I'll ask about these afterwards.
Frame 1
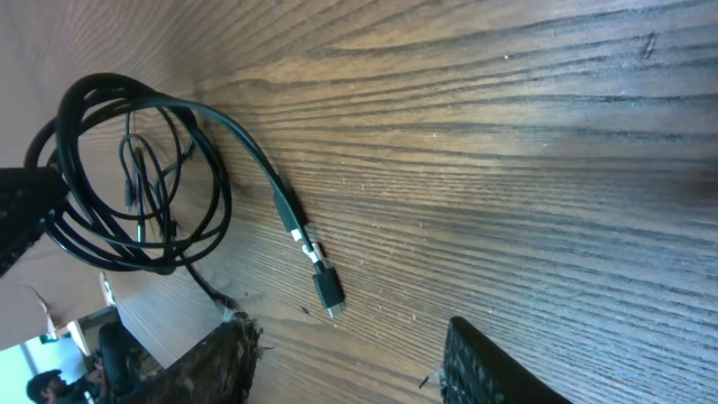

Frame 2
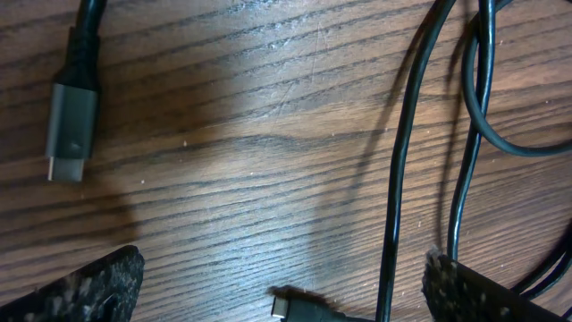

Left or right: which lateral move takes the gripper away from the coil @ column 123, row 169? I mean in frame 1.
right
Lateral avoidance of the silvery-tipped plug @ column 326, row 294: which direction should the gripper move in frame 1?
right
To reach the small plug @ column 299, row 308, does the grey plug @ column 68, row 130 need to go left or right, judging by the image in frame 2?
right
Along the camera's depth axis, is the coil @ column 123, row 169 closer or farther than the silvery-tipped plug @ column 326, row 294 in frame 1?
farther
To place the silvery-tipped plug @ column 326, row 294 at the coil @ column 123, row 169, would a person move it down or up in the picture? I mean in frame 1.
up
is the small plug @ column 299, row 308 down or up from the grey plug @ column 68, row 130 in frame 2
down
